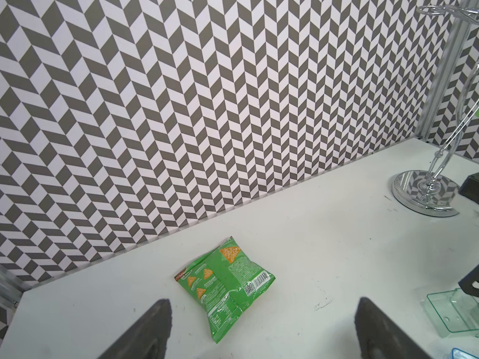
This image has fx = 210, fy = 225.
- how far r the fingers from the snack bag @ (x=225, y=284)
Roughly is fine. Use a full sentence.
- From the end effector fingertips to the snack bag @ (x=225, y=284) it is 294 mm.
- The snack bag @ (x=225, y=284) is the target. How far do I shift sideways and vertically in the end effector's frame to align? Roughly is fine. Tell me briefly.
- It's 42 mm to the left and 223 mm down.
